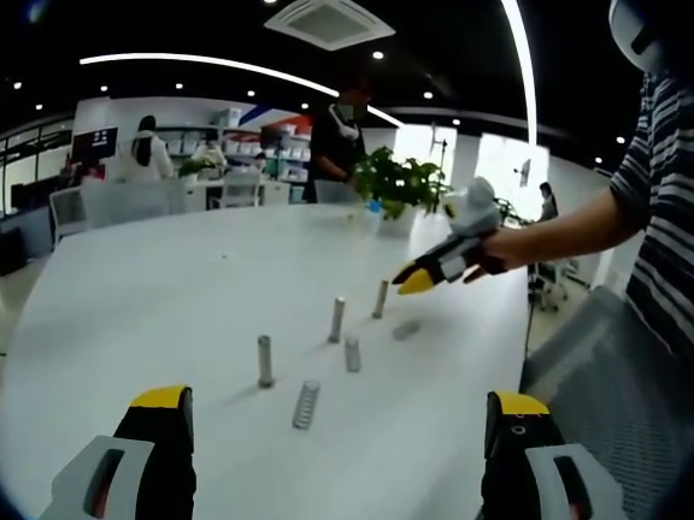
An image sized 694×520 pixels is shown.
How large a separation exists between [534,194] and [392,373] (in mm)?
4773

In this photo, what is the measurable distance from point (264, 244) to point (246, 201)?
8.142 ft

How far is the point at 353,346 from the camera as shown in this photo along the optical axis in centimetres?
29.8

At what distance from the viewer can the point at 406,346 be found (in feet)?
1.036

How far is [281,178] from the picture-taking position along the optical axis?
413.3 cm

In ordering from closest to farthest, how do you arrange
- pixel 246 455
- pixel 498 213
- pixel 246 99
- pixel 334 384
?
pixel 246 455, pixel 334 384, pixel 498 213, pixel 246 99

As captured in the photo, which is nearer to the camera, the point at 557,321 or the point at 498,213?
the point at 498,213

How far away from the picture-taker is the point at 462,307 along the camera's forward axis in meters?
0.440

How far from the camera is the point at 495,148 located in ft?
12.711

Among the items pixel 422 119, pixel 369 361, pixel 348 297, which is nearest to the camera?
pixel 369 361

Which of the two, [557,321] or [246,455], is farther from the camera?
[557,321]

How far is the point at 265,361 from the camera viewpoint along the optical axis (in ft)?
0.681

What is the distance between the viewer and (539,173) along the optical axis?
3.423 m

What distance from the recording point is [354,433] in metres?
0.182

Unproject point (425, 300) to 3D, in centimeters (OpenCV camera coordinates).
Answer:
(14.5, 7.3, 45.1)

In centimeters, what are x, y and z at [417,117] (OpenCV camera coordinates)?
(149.0, -304.6, 467.1)

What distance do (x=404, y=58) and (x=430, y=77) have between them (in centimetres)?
52.8

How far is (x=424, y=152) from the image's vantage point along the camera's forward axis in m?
4.701

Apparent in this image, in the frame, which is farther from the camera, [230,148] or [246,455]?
[230,148]

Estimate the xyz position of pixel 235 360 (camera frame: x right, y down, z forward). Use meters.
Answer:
(-0.122, 0.109, 0.244)

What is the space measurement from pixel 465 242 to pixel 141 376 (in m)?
0.434

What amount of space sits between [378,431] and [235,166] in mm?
4969

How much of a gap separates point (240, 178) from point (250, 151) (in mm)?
2197
